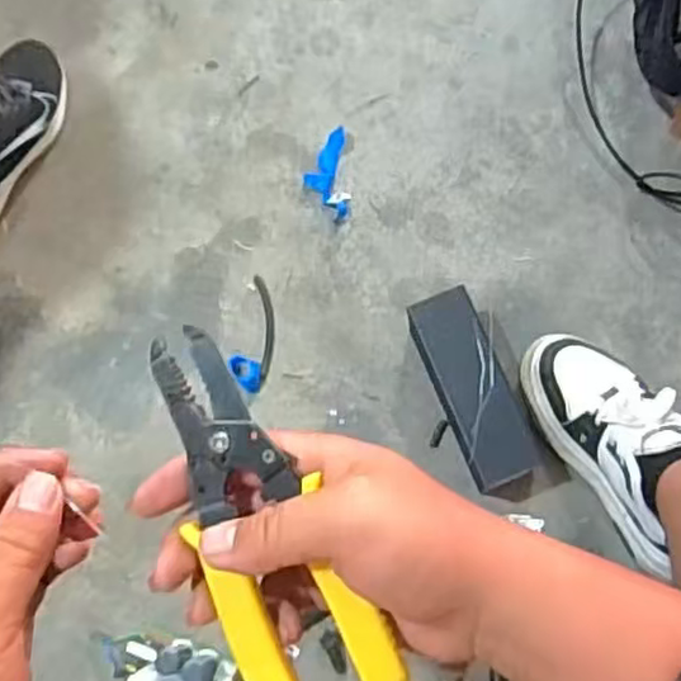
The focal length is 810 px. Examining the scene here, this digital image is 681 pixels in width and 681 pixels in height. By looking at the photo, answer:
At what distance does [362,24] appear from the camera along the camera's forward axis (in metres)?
1.033

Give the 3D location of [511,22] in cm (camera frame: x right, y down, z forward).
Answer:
(22.2, -41.4, 101.8)

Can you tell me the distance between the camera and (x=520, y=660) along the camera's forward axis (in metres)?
0.313

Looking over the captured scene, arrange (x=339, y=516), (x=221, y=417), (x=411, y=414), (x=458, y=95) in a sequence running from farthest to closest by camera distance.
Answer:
(x=458, y=95), (x=411, y=414), (x=221, y=417), (x=339, y=516)

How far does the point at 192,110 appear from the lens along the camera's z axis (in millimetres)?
1027

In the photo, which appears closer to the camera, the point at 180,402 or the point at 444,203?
the point at 180,402

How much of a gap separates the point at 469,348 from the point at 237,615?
524 millimetres

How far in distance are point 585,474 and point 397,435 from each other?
20.6 cm

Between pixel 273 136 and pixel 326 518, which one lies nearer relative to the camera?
pixel 326 518

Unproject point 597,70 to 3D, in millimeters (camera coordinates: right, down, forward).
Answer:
(325, -342, 980)

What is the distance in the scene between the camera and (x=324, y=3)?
1.046 metres

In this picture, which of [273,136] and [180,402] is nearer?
[180,402]

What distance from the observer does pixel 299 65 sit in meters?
1.032

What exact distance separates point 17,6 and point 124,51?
0.521 feet

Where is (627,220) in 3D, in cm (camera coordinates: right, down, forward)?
(34.4, -14.5, 93.5)

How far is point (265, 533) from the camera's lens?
12.46 inches

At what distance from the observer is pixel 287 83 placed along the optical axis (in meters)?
1.027

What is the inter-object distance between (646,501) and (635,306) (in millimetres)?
263

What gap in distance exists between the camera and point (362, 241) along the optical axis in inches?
37.89

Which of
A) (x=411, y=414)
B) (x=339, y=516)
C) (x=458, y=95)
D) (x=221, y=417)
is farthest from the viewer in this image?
(x=458, y=95)

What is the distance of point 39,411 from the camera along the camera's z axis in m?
0.956

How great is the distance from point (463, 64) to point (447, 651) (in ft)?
2.758

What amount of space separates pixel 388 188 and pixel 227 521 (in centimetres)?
69.9
